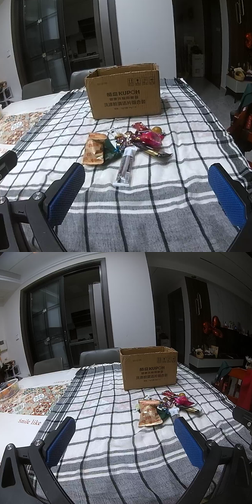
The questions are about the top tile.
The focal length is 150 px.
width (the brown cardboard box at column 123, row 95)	228 millimetres.
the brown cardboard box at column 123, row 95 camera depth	457 millimetres.
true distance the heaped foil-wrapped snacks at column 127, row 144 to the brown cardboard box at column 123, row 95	165 millimetres.
